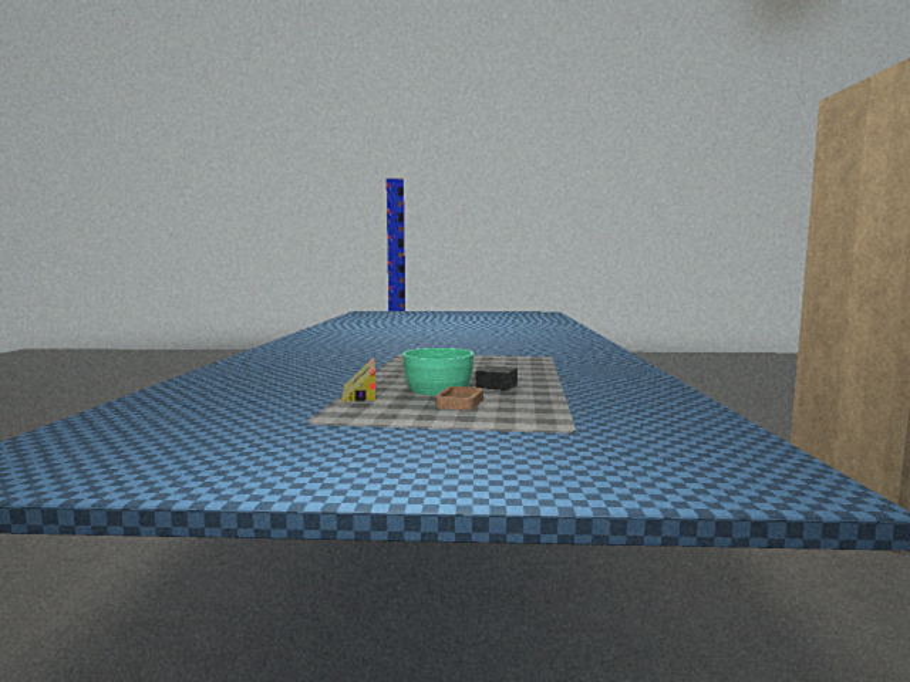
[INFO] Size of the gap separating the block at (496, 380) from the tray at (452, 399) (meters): 0.062
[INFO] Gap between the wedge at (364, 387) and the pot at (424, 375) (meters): 0.045
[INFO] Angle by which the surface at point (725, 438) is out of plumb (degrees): 90
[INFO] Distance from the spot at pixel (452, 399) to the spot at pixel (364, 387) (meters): 0.140
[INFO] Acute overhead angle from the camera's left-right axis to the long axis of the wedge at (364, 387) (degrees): 81
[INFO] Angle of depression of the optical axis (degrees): 8
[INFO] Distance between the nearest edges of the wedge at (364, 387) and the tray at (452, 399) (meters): 0.096
